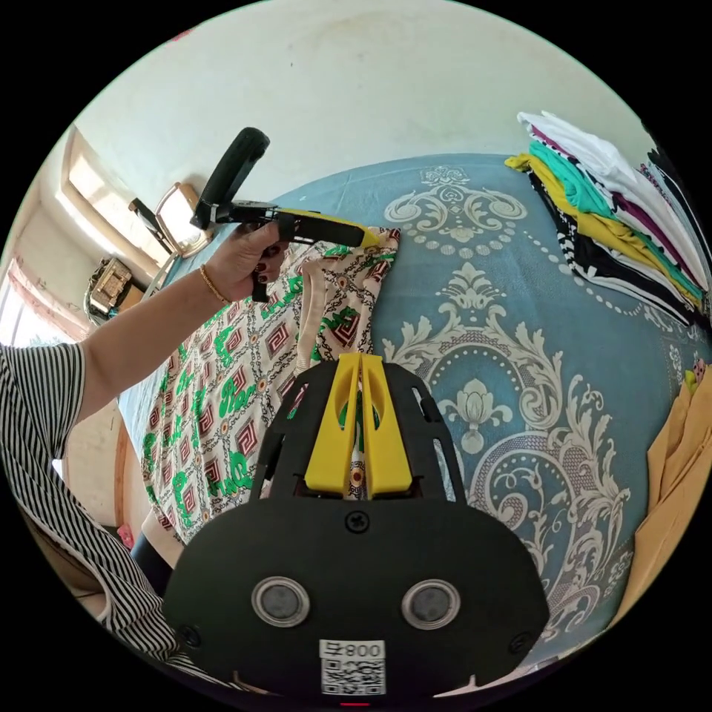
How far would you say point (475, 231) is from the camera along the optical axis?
0.837 ft

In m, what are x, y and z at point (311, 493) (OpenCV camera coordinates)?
(-0.015, 0.042, 0.058)

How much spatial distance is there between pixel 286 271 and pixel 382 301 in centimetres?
22.9

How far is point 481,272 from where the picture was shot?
0.738 feet

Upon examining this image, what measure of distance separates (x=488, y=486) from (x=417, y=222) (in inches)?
15.35

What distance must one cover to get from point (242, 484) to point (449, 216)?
52.4cm

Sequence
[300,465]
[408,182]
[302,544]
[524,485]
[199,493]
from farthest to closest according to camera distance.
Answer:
[408,182], [199,493], [524,485], [300,465], [302,544]

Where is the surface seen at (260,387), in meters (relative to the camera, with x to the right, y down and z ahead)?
(-0.140, 0.036, 0.277)

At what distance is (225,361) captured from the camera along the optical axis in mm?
335

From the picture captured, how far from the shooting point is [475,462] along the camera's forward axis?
154mm

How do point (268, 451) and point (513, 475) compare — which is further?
point (513, 475)

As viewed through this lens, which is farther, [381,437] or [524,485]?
[524,485]

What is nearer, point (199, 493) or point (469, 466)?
point (469, 466)

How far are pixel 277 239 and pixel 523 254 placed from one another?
319 mm

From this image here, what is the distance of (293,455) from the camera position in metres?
0.07

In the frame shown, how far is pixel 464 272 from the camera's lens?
0.23m

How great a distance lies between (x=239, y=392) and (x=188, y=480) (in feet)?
0.69

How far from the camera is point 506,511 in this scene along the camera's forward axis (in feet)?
0.41

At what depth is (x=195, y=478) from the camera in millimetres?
255

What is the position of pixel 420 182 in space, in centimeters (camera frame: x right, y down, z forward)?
(14.6, -41.6, 36.1)

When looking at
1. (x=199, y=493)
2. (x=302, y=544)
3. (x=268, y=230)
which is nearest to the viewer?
(x=302, y=544)

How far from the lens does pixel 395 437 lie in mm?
73

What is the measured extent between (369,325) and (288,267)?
0.825 ft
